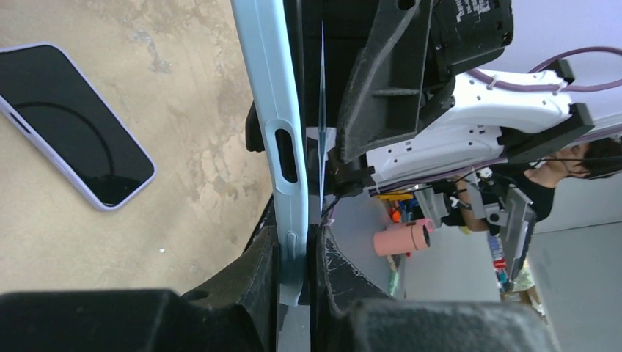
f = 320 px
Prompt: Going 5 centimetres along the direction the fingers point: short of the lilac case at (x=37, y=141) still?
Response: yes

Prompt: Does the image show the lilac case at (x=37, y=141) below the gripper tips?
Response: no

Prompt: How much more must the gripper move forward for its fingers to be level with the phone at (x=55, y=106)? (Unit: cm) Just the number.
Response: 14.8

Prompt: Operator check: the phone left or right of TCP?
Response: left

